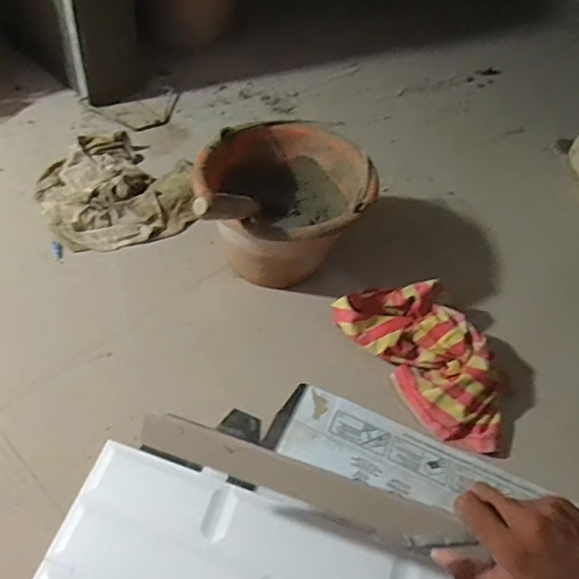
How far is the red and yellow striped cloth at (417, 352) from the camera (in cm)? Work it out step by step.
Opposite edges: (360, 292), (498, 452)
True span ≈ 29.0 cm
Apparent span = √((498 - 360)² + (452 - 292)²) = 211 px
Focal length ≈ 520 px
Distance = focal length × true span / apparent span = 520 × 29.0 / 211 = 71.5 cm
